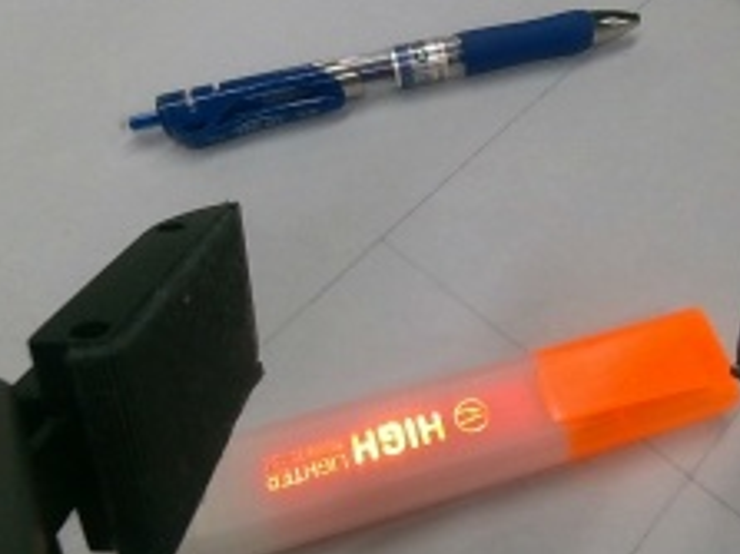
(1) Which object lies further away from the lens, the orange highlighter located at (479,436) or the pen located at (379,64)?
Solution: the pen
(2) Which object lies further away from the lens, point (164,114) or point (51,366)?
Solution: point (164,114)
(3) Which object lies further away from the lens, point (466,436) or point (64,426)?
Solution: point (466,436)
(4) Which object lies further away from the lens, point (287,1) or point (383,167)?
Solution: point (287,1)
